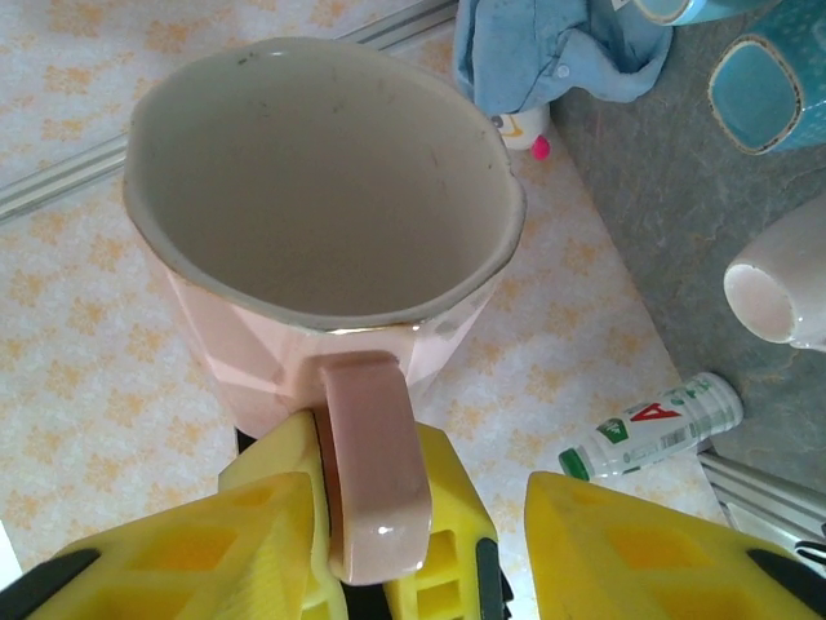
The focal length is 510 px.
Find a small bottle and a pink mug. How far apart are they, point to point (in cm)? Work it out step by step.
Small bottle: at (652, 426), depth ≈ 54.2 cm
Pink mug: at (323, 207), depth ≈ 13.0 cm
Offset across the image ≈ 31.8 cm
Depth offset = 54.2 - 13.0 = 41.2 cm
Straight-line distance = √(offset across the image² + depth offset²) = √(31.8² + 41.2²) = 52.0 cm
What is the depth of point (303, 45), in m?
0.119
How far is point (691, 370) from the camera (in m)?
0.619
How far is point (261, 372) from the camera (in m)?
0.101
